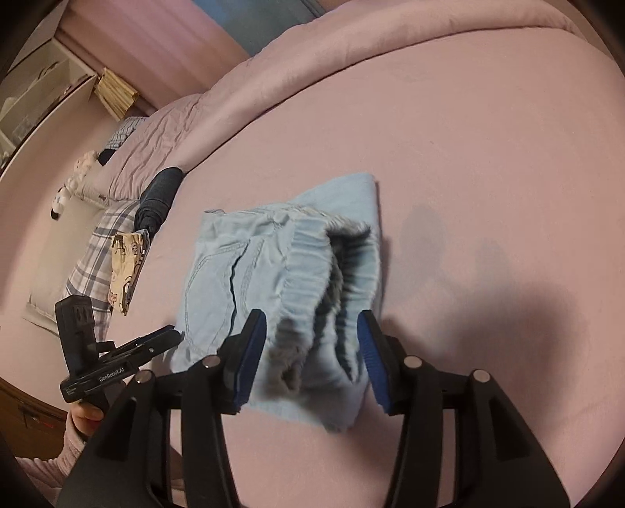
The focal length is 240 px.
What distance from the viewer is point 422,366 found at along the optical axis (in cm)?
7.0

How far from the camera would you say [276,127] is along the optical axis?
0.381m

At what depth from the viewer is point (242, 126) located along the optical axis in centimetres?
51.3

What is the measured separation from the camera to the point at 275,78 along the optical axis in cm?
40.5

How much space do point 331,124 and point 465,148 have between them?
0.184 metres

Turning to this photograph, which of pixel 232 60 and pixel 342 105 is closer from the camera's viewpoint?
pixel 342 105

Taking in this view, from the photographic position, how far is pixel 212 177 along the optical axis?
46.1 centimetres

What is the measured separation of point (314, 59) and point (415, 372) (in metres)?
0.512

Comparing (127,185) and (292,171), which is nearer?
(292,171)

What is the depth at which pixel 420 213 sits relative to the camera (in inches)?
6.52

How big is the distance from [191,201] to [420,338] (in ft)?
1.707

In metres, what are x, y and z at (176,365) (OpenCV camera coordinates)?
(-0.160, 0.131, 0.222)

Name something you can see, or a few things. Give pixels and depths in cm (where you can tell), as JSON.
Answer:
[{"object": "pants", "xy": [250, 273]}, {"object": "plaid cloth", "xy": [97, 250]}, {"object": "printed paper bag", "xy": [125, 269], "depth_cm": 53.2}]

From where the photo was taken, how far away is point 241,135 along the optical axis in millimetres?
488

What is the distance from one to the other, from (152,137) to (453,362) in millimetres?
1325

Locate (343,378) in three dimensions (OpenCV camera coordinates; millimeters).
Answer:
(17, 74, 127)

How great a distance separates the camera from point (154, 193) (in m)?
0.575

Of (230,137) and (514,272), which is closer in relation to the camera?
(514,272)
